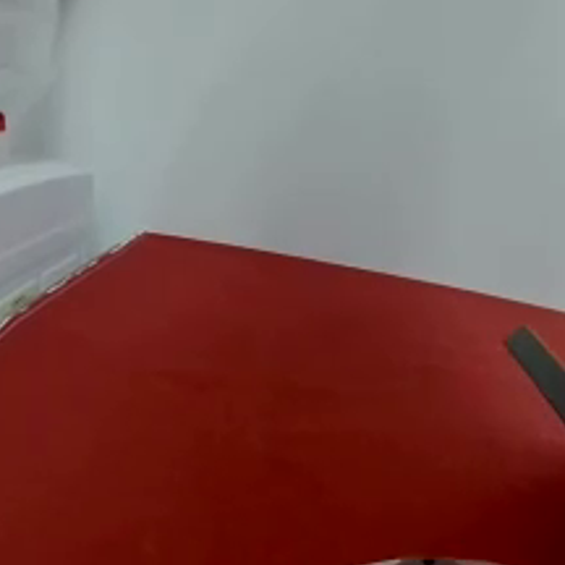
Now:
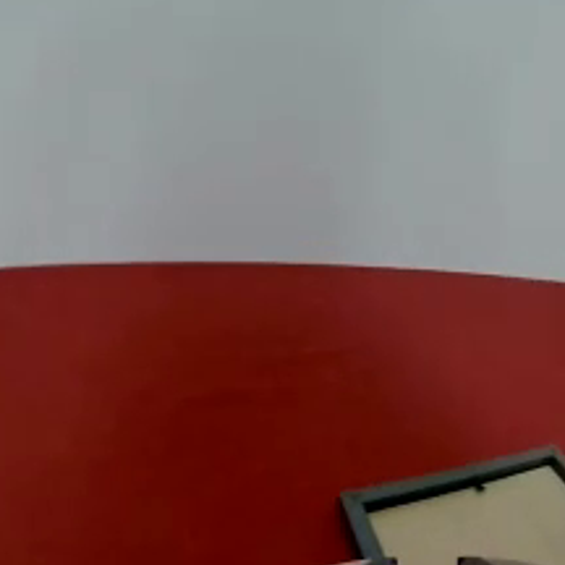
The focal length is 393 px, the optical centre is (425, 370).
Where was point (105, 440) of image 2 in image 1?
[354, 379]
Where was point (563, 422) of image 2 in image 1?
out of view
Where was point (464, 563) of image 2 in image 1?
on the gripper
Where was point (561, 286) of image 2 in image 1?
out of view
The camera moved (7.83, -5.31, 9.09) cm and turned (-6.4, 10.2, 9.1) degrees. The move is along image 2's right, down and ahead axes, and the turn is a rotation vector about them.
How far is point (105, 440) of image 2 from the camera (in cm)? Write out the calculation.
Same point in image 1: (354, 379)
Lens distortion: too large to triangulate
Depth ≈ 19.0 cm
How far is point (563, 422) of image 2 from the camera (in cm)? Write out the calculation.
Same point in image 1: out of view, so can't triangulate
Depth ≈ 31.3 cm
